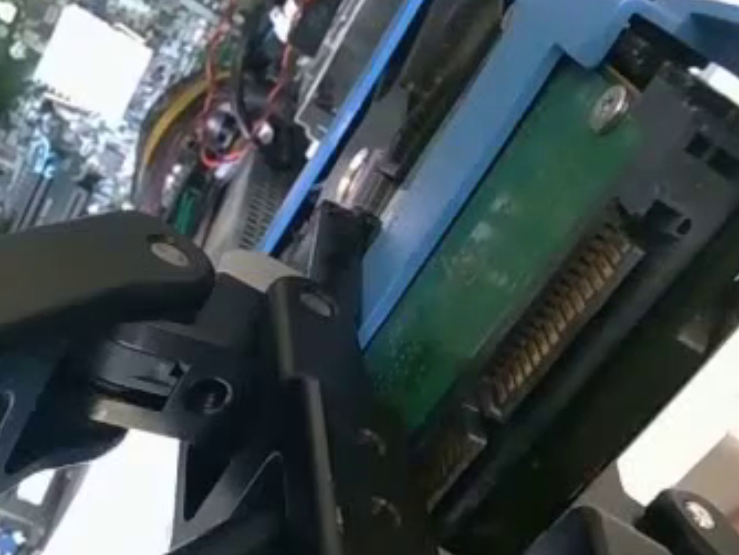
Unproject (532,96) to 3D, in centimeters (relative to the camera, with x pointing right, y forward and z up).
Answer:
(2.2, 12.1, 2.5)

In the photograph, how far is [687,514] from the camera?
0.12m

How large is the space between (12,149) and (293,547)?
16.69 inches

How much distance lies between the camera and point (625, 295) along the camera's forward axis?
0.10 metres

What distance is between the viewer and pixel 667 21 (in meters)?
0.10

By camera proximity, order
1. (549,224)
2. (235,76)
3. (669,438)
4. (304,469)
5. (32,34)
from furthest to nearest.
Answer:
(669,438) > (32,34) > (235,76) > (549,224) > (304,469)

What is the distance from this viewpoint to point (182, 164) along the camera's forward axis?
398 millimetres

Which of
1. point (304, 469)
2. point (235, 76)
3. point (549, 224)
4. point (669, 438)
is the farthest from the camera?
point (669, 438)

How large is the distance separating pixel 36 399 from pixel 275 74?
30.2 cm

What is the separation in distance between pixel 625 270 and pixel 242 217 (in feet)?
0.94

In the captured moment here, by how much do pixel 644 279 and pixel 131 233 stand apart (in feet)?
0.20

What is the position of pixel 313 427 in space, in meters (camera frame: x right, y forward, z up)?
(-0.006, 0.088, -0.015)

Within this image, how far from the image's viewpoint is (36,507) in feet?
1.45

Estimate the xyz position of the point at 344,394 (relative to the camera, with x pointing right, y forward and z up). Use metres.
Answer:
(-0.003, 0.096, -0.013)

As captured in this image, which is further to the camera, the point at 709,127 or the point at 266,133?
the point at 266,133

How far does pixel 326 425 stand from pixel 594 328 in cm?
3.3

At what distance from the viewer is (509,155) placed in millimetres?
122

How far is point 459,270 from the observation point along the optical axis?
0.396 ft

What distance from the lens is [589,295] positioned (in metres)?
0.10

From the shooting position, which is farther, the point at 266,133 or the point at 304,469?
the point at 266,133

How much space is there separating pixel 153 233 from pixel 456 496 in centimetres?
5.0

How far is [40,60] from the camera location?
0.43 metres

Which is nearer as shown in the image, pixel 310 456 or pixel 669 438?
pixel 310 456
